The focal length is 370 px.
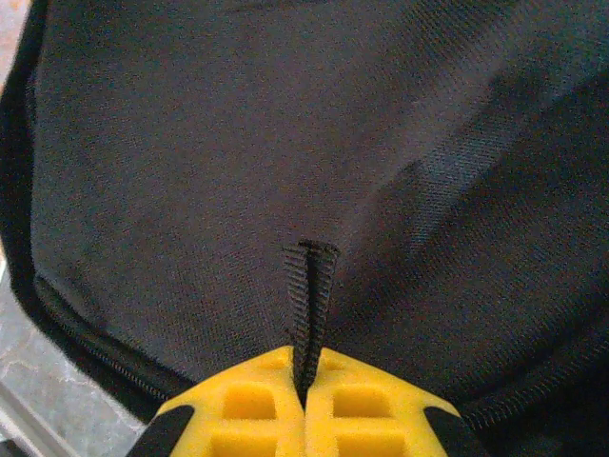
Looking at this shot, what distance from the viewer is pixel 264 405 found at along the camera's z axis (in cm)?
7.2

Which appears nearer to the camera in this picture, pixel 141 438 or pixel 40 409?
pixel 141 438

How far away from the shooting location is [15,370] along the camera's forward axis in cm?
38.4

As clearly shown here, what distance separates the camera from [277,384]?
7.1 cm

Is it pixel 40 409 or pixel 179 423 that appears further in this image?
pixel 40 409

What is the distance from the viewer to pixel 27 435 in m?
0.355

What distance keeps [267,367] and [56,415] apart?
14.56 inches

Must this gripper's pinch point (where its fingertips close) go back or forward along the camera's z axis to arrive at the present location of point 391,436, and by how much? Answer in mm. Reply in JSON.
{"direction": "back", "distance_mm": 35}

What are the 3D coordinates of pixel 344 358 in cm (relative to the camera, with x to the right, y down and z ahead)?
(0.8, 3.0, 8.3)

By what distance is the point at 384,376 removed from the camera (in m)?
0.074

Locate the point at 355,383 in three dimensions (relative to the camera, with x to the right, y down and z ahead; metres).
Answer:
(0.009, 0.031, 0.072)

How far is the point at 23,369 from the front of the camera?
14.88 inches

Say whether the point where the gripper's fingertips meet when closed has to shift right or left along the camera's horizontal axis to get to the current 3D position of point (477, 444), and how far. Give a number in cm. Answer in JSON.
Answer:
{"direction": "right", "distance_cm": 2.5}

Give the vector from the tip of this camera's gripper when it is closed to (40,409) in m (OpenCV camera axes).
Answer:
(-0.256, 0.140, 0.258)

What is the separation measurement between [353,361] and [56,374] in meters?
0.381

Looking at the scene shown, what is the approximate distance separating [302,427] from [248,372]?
2.0cm

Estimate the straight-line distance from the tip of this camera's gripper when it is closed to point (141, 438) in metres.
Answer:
0.046

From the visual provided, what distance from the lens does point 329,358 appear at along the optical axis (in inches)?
3.28

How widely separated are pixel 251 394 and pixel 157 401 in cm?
8.5

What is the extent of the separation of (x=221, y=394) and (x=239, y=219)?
0.290ft

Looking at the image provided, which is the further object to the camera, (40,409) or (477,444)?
(40,409)

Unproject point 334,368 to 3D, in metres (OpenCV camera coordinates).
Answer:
(0.006, 0.031, 0.080)

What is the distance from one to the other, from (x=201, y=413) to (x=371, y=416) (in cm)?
3.3

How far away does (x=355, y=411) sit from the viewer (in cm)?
7.3

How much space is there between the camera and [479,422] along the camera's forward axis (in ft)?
0.336
